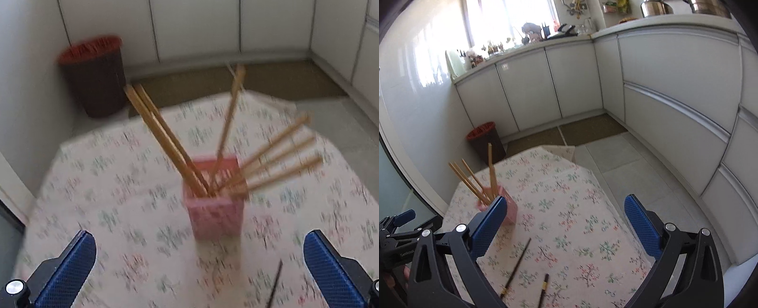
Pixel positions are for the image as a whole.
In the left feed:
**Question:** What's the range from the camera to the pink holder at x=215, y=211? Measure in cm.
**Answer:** Looks like 30.4 centimeters.

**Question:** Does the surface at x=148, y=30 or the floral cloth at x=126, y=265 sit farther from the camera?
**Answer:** The surface at x=148, y=30 is further.

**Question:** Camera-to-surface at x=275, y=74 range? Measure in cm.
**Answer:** It's roughly 117.2 centimeters from the lens.

